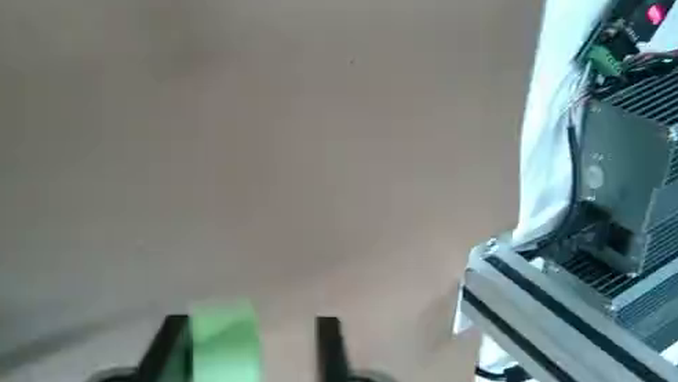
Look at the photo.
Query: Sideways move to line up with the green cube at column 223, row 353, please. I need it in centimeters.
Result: left: 0.9
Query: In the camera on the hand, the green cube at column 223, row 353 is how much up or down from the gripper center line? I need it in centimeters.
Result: down: 0.3
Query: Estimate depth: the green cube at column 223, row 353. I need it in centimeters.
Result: 15.7
